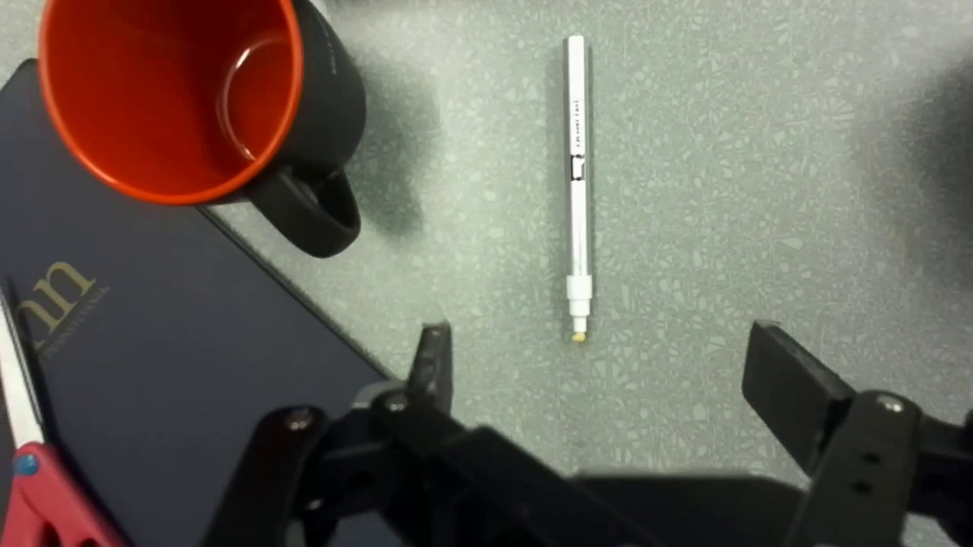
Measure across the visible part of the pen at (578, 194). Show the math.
Physical span ≈ 13.1 cm
Edge pixels: (577, 36), (580, 341)
Span in pixels = √((580 - 577)² + (341 - 36)²) = 305 px
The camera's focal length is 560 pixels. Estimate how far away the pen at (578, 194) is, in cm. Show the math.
Depth = focal length · physical span / span in pixels = 560 · 13.1 / 305 = 24.1 cm
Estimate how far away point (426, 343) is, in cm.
14.3
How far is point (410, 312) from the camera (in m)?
0.260
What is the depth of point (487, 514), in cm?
8.4
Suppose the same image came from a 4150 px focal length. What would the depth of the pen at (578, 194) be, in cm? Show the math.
Depth = focal length · physical span / span in pixels = 4150 · 13.1 / 305 = 178.2 cm
